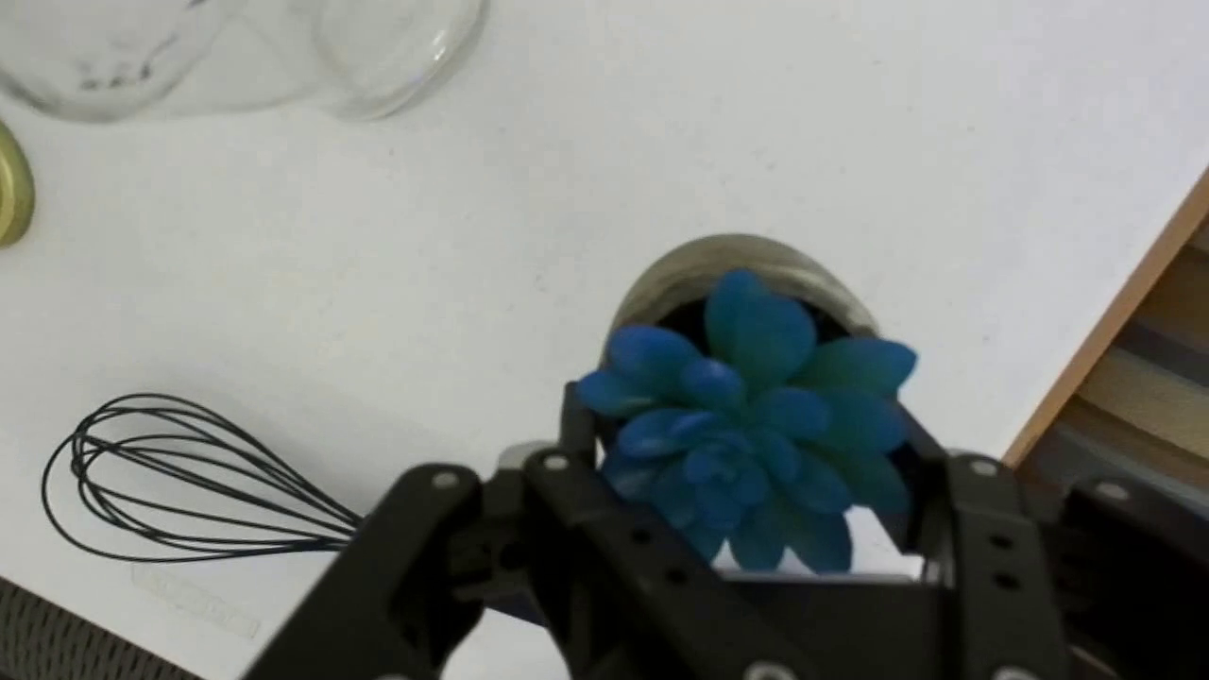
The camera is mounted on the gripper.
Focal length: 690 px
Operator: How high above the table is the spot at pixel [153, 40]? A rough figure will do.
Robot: 0.00 metres.
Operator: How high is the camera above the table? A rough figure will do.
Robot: 0.25 metres.
